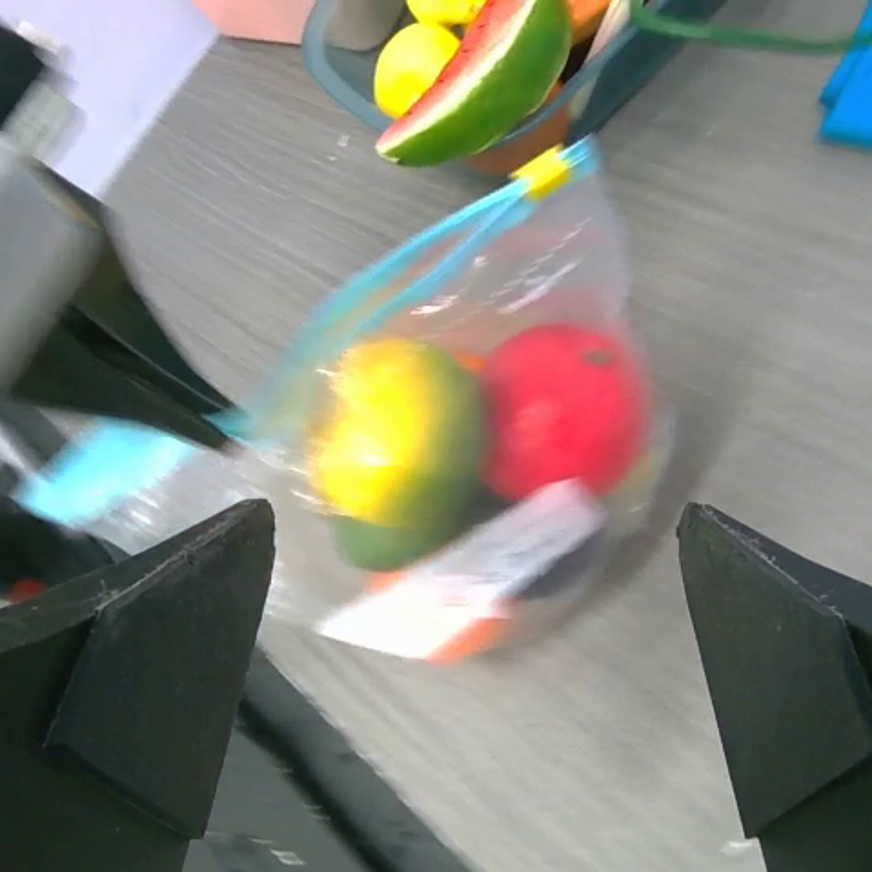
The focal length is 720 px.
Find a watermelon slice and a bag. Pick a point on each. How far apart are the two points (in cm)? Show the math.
Watermelon slice: pixel (483, 64), depth ≈ 37.8 cm
Bag: pixel (483, 419), depth ≈ 27.1 cm
Gap across the image ≈ 19.2 cm
Depth gap = 37.8 − 27.1 = 10.7 cm
Total distance = √(gap across the image² + depth gap²) = √(19.2² + 10.7²) = 22.0 cm
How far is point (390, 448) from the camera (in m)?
0.254
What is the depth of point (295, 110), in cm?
61.8
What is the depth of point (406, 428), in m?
0.255
